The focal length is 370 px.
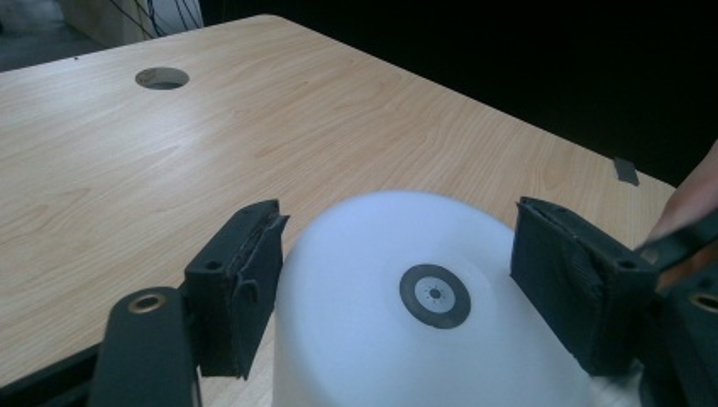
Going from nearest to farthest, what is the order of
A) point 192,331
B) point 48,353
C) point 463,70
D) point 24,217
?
point 192,331, point 48,353, point 24,217, point 463,70

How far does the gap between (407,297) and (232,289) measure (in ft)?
0.121

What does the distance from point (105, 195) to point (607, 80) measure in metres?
0.619

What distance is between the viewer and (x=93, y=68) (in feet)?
1.191

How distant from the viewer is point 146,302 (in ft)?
0.216

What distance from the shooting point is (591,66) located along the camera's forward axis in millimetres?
525

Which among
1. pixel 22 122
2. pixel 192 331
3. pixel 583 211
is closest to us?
pixel 192 331

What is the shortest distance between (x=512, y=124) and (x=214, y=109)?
0.333 meters

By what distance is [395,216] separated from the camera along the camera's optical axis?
0.323 feet

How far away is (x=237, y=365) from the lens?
6.9cm

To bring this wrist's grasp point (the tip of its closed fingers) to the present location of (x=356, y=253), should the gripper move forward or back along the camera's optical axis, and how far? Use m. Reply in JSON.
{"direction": "back", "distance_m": 0.026}

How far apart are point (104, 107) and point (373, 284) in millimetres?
346

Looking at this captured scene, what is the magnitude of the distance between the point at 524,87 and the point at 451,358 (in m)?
0.613

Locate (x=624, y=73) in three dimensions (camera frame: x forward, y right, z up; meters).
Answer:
(0.507, 0.369, 0.181)

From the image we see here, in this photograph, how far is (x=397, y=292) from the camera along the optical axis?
0.082 meters

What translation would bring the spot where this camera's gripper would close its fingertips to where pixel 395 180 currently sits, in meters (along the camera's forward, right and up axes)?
(0.206, 0.022, 0.028)

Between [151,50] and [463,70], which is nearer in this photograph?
[151,50]

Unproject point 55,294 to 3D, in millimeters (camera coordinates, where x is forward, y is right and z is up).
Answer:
(198, -165, -49)

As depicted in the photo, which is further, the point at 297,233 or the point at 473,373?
the point at 297,233

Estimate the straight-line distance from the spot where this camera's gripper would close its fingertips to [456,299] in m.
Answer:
0.036

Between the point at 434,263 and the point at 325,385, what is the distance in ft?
0.127

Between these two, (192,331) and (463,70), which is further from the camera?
(463,70)

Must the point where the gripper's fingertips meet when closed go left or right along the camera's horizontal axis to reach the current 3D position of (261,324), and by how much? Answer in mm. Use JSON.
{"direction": "left", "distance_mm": 31}

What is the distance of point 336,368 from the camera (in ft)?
0.222

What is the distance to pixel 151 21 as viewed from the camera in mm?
1354

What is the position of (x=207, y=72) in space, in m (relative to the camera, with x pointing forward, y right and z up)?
(0.398, -0.165, 0.143)

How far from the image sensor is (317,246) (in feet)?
0.285
